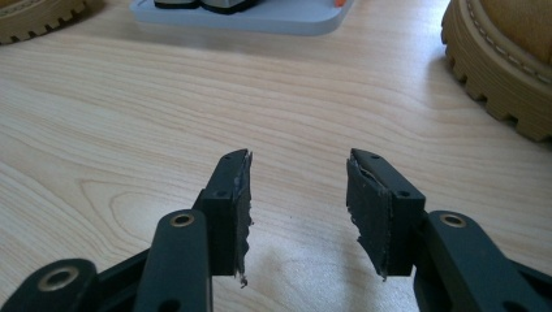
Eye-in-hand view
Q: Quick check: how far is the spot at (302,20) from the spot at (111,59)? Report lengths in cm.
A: About 18.1 centimetres
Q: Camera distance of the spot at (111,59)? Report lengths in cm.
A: About 26.4 centimetres
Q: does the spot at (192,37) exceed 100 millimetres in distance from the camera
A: Yes
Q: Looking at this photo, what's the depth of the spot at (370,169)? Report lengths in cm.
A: About 8.8 centimetres
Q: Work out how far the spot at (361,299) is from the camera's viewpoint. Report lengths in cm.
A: About 10.7 centimetres
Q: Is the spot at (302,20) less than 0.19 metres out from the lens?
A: No
